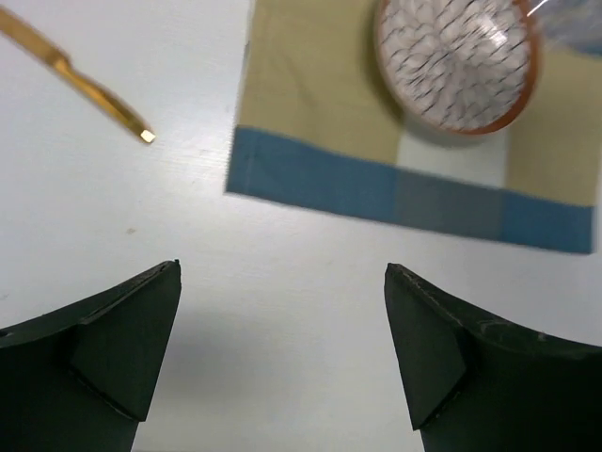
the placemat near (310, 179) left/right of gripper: Right
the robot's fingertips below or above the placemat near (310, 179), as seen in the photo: Below
